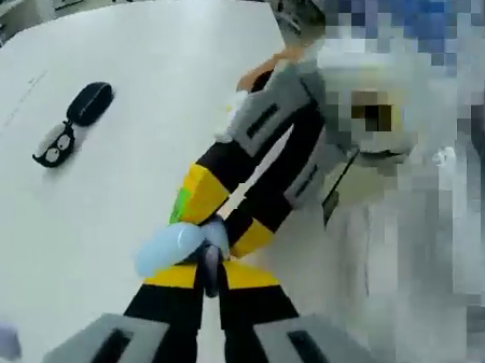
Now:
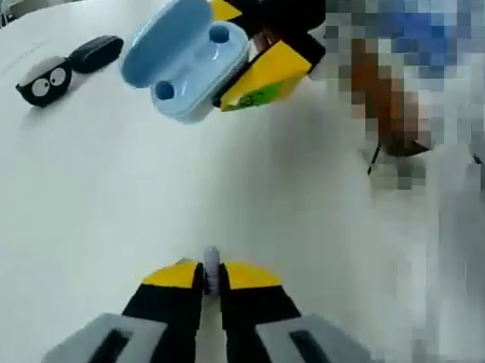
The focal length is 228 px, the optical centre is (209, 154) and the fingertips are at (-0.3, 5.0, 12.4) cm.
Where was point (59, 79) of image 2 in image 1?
[65, 143]
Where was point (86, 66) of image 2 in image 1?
[85, 119]
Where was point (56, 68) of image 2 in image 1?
[61, 136]
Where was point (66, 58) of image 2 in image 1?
[66, 122]
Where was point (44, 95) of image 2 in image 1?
[56, 160]
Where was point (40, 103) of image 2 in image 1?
[54, 165]
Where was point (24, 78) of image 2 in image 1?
[37, 149]
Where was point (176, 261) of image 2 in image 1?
[178, 262]
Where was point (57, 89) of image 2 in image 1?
[65, 151]
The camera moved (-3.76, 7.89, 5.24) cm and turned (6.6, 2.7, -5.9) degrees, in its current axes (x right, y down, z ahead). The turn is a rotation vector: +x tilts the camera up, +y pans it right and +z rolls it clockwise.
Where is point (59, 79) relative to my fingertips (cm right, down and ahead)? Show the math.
Same point in image 1: (65, 143)
Lens distortion: too large to triangulate
Estimated depth ~ 20.7 cm
Right of the camera ~ -17.1 cm
Down from the camera ~ -8.6 cm
From the fingertips = (right, down, depth) - fingertips = (-17.1, -8.6, 20.7) - (-0.3, 5.0, 12.4) = (-16.8, -13.6, 8.3) cm
Would the fingertips close on that exact spot? no
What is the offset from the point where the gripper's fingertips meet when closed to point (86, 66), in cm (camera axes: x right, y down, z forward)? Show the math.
Same point in image 1: (85, 119)
Lens distortion: too large to triangulate
Estimated depth ~ 25.0 cm
Right of the camera ~ -16.1 cm
Down from the camera ~ -11.5 cm
From the fingertips = (right, down, depth) - fingertips = (-16.1, -11.5, 25.0) - (-0.3, 5.0, 12.4) = (-15.8, -16.5, 12.6) cm
Would the fingertips close on that exact spot? no
